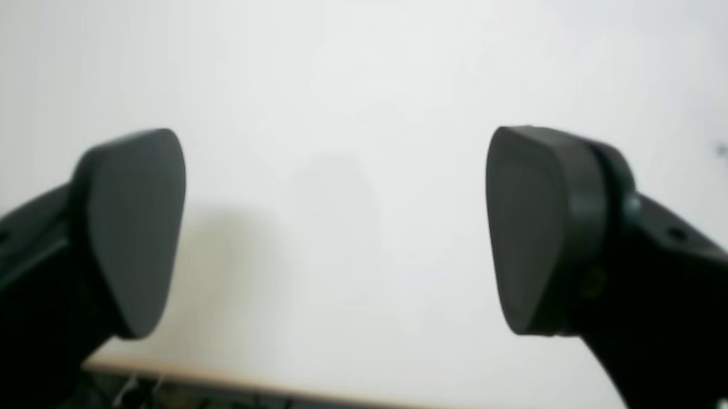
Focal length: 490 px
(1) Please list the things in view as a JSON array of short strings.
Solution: ["left dark gripper finger", "right dark gripper finger", "white surface with a light brown edge", "dark blurry area beyond the edge"]
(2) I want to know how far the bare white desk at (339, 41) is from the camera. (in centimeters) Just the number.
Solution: 20.0
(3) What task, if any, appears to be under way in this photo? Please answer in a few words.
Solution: No clear task; gripper open and empty.
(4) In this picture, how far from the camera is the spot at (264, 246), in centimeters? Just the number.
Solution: 18.8
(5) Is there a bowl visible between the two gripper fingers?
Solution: No, there is no bowl visible between the fingers.
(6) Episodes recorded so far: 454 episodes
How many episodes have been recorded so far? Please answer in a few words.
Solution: 454 episodes
